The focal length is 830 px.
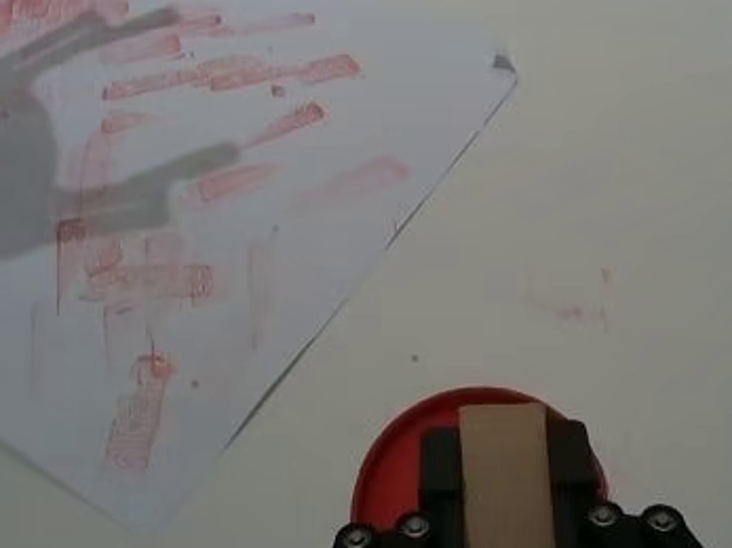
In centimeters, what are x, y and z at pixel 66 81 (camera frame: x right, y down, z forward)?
(-11.4, -7.5, 33.4)

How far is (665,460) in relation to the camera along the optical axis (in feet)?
0.728

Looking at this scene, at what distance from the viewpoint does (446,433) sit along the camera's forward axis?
0.164 meters

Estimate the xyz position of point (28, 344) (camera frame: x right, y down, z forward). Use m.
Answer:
(-0.101, 0.021, 0.269)

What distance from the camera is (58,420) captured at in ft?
0.831

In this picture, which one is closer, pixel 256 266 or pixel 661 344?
pixel 661 344

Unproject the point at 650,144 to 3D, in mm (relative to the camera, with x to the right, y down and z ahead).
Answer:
(100, -46, 282)

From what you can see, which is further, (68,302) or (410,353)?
(68,302)

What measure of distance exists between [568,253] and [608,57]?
9.1 centimetres

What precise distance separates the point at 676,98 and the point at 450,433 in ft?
0.610

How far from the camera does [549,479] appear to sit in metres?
0.153

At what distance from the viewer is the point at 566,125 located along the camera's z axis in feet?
0.955

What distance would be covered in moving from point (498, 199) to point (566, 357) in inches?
2.45

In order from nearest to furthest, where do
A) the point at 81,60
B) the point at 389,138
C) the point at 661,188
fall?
the point at 661,188, the point at 389,138, the point at 81,60

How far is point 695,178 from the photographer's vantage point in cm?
27.2

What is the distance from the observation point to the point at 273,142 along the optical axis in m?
0.303

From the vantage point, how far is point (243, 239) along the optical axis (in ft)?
0.921

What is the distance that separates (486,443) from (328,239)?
0.129 meters

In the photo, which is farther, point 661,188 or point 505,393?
point 661,188

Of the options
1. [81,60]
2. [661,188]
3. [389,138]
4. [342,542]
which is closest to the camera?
[342,542]

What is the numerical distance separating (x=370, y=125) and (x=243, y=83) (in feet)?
0.181

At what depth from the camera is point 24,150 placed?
31.5cm

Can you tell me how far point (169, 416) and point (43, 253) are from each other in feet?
0.258
